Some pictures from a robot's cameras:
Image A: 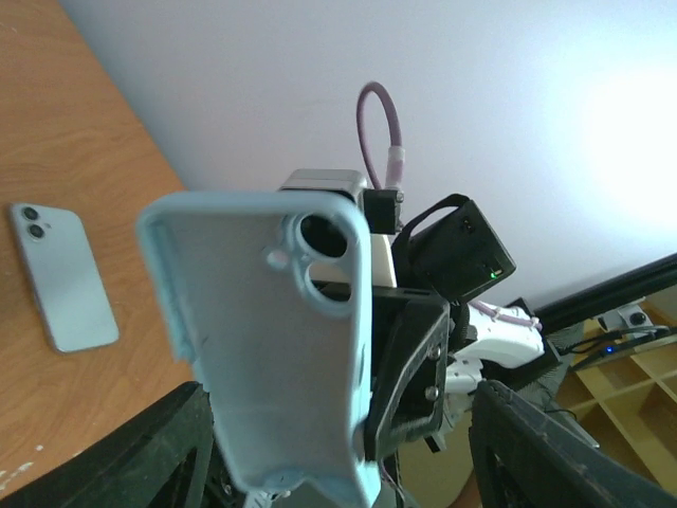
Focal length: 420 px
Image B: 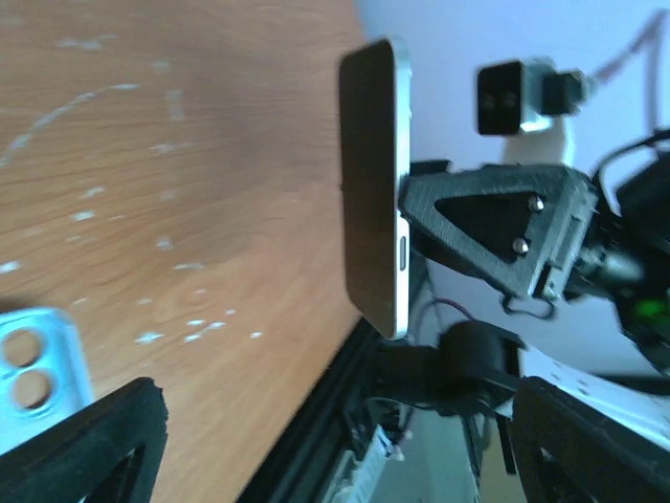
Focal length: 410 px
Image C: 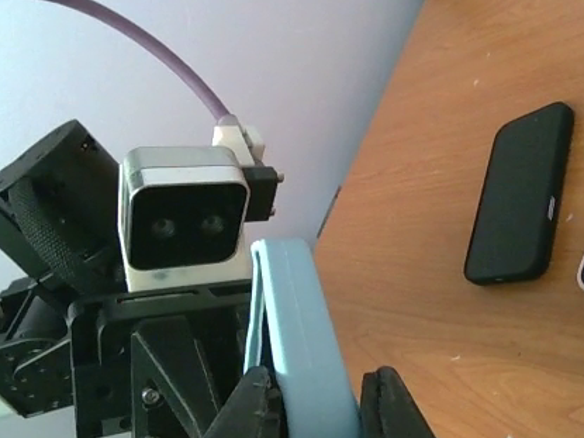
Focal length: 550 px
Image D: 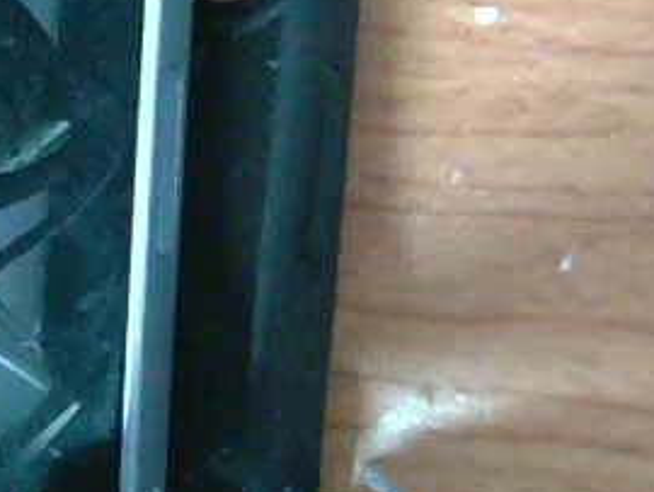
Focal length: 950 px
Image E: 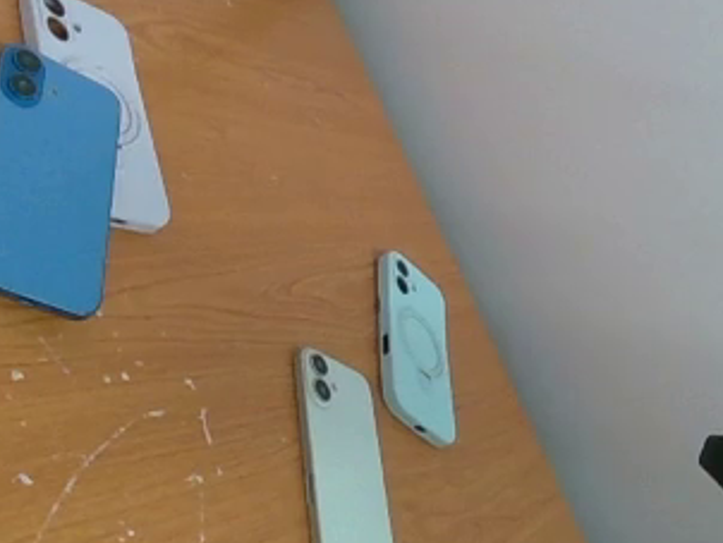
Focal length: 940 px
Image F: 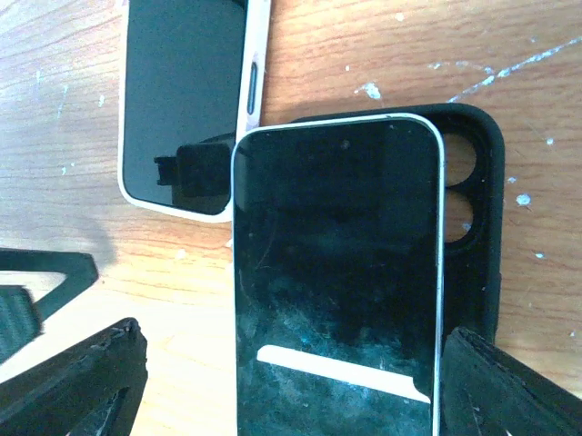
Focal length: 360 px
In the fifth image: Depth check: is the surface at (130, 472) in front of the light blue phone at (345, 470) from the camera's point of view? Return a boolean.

true

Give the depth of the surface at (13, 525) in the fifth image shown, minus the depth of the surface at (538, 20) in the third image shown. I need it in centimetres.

-15.6

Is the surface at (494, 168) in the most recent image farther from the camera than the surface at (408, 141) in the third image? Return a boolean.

false

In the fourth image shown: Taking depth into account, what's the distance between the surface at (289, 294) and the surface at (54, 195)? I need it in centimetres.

2.5

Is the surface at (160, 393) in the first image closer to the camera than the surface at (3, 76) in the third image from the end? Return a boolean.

false

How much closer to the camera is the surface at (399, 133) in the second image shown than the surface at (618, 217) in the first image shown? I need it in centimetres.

52.4

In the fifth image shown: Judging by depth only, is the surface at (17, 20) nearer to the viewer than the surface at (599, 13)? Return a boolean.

true

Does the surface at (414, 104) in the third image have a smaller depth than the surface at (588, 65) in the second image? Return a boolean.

false

